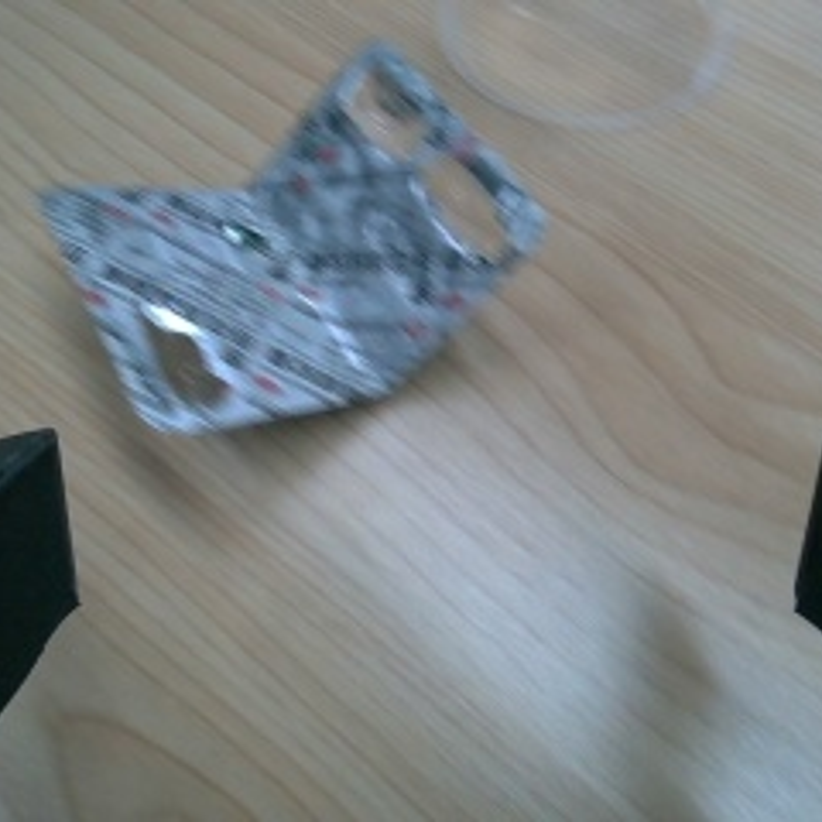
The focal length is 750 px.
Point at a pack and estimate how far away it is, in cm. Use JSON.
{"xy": [303, 272], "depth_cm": 14.6}
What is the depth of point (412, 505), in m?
0.129
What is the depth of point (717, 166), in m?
0.162
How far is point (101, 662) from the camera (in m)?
0.119
